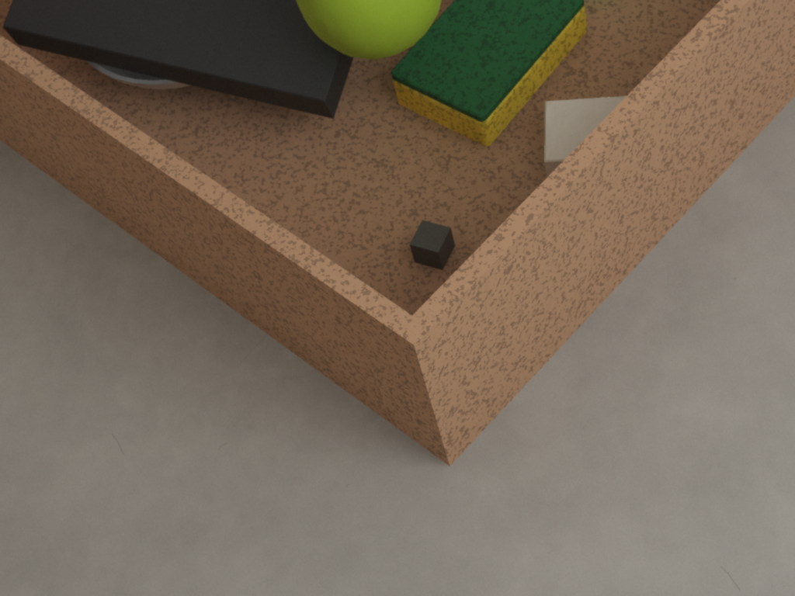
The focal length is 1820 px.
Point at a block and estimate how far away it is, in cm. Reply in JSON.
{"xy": [432, 244], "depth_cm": 100.4}
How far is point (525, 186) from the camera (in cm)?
103.7
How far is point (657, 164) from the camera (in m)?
0.95
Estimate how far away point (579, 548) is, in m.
0.91
